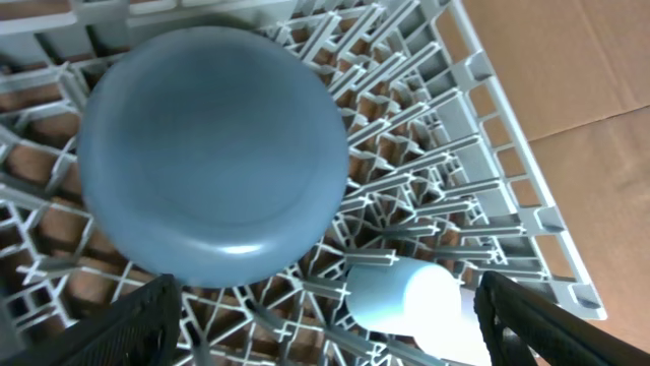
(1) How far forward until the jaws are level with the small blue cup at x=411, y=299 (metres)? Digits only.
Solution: 0.122
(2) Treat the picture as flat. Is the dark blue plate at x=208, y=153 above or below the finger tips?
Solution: above
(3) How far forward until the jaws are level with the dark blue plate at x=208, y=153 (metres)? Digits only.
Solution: 0.122
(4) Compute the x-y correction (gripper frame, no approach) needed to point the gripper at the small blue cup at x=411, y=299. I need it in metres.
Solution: right by 0.069, down by 0.118
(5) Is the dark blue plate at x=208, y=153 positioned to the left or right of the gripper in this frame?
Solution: left
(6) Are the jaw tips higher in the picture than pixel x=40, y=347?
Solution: yes
